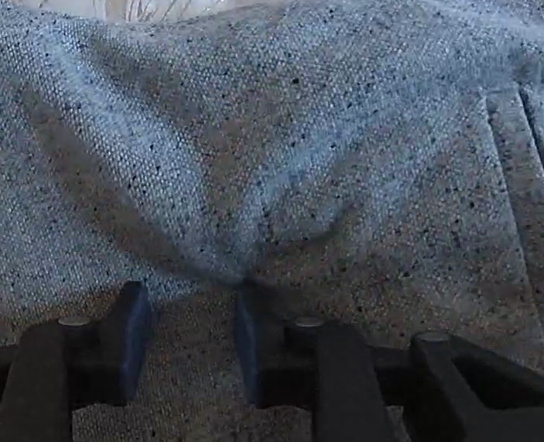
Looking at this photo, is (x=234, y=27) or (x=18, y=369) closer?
(x=18, y=369)

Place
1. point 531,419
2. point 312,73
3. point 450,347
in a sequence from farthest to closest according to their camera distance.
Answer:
point 312,73, point 450,347, point 531,419

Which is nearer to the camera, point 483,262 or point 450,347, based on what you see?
point 450,347

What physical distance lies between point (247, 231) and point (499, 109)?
74 mm

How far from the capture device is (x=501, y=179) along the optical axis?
14.1 cm

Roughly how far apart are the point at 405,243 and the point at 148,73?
79 mm

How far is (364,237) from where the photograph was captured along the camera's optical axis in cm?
14.3

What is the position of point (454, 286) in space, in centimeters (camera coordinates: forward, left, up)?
(14.2, -4.7, -1.7)

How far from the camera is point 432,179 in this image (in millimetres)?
141

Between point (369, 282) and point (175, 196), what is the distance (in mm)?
53

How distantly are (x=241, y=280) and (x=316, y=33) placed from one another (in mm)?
66

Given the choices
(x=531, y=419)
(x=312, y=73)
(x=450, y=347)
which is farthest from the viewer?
(x=312, y=73)

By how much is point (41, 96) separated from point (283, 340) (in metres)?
0.09

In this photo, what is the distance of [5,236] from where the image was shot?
0.477 feet

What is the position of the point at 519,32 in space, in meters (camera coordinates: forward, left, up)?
(0.142, -0.070, 0.049)

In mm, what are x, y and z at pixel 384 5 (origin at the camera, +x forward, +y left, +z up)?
(144, -31, 56)

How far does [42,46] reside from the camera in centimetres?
14.1

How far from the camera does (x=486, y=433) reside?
0.07 m

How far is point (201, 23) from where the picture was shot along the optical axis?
0.15m

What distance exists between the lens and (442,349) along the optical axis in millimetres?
95

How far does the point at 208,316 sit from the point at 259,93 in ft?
0.19

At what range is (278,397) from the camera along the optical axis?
0.10 metres

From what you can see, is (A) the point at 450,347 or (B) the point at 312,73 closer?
(A) the point at 450,347
